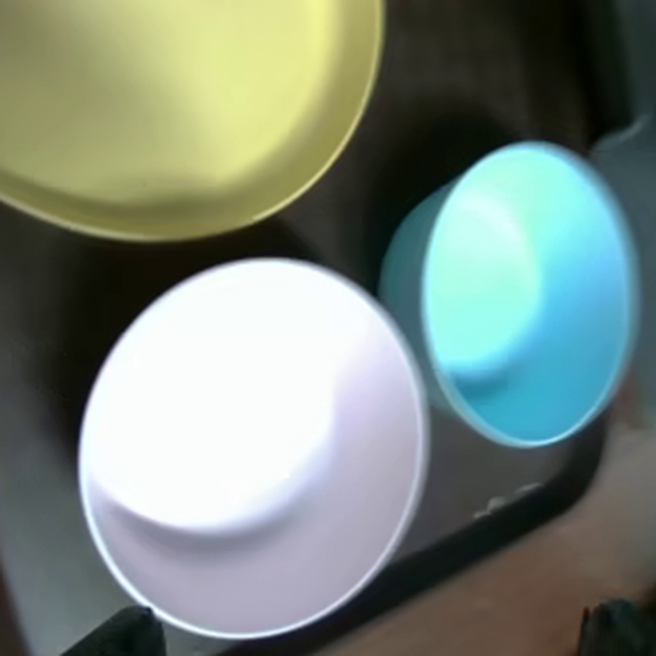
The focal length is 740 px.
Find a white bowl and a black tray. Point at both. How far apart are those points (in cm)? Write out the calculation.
White bowl: at (253, 443), depth ≈ 27.8 cm
Black tray: at (1, 299), depth ≈ 23.0 cm
Gap across the image ≈ 8.7 cm
Depth gap = 27.8 - 23.0 = 4.8 cm
Total distance = sqrt(gap across the image^2 + depth gap^2) = sqrt(8.7^2 + 4.8^2) = 9.9 cm
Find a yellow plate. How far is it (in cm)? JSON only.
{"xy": [137, 96], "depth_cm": 24.7}
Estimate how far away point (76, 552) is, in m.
0.247
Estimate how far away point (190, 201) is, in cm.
25.7
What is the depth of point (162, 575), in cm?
24.5
